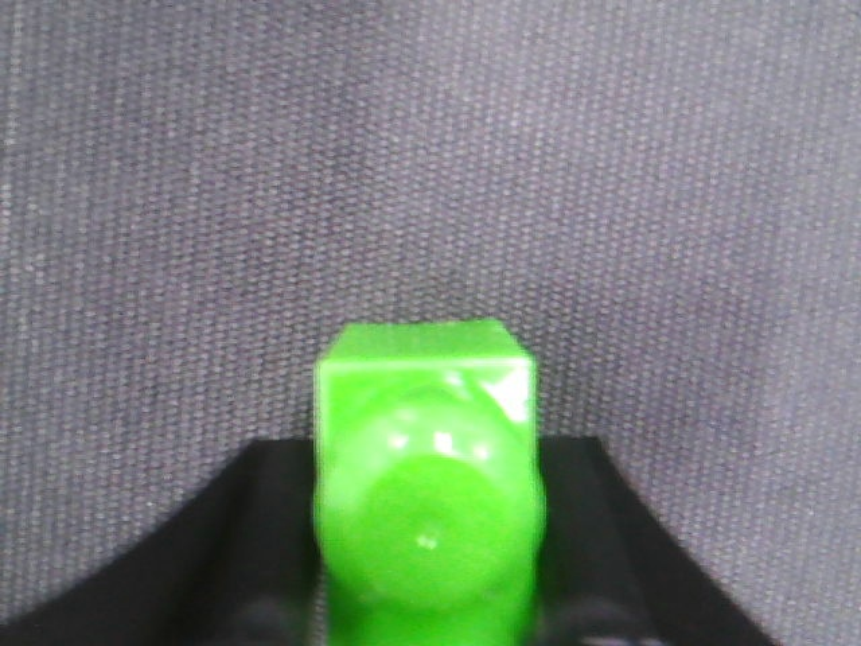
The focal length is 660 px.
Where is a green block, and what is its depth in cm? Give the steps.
Location: (428, 501)
Edges: (318, 483), (540, 483)
Size in pixels = 540 − 318 = 222 px
True size ≈ 2.8 cm
Distance = focal length × true size ÷ size in pixels = 660 × 2.8 ÷ 222 = 8.3 cm
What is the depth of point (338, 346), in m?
0.10
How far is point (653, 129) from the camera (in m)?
0.13
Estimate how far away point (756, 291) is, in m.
0.14
